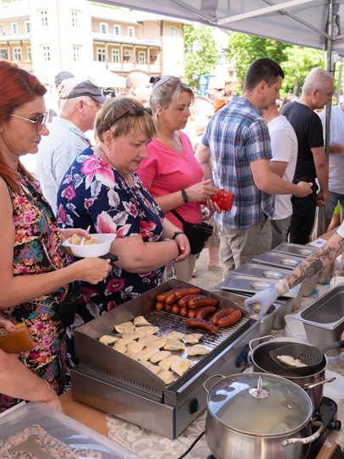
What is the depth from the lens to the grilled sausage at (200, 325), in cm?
191.1
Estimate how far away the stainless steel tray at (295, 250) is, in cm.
326.8
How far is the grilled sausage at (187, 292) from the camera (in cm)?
211.7
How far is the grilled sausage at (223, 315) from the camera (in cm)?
197.5
